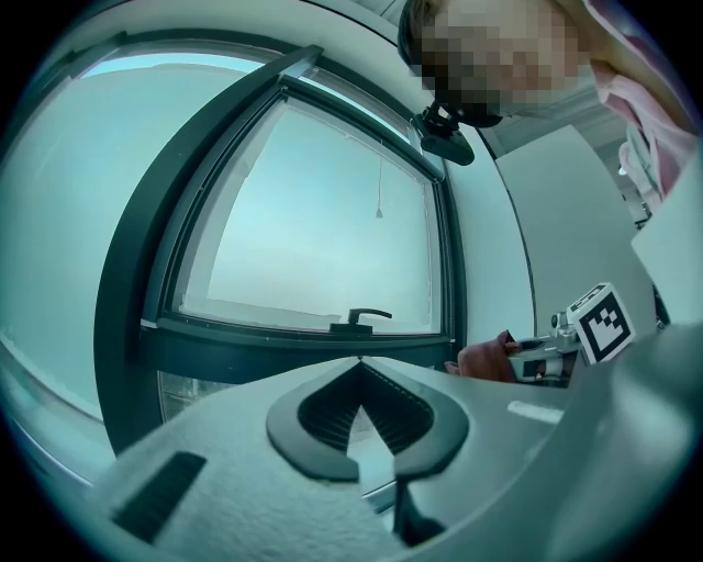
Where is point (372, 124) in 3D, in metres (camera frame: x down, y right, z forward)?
(-0.584, 0.071, 0.495)

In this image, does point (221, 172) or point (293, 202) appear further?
point (293, 202)

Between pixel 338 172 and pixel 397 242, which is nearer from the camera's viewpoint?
pixel 338 172

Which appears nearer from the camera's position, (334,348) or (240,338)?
(240,338)

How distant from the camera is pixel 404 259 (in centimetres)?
59.8

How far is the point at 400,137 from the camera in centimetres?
56.2

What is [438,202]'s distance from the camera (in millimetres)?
699

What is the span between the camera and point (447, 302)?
0.586 m

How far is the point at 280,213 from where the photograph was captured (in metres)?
0.385

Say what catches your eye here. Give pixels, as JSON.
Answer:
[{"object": "cloth", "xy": [482, 358]}]

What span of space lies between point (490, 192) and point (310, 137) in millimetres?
770

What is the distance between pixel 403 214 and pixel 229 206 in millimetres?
598

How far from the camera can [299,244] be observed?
0.400 m

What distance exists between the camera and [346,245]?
473 millimetres

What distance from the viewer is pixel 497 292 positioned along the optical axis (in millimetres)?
510

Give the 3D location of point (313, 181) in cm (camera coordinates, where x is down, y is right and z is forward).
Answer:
(-28.8, -12.0, 44.6)

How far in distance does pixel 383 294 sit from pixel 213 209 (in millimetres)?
514

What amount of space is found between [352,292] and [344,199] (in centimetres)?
29.3
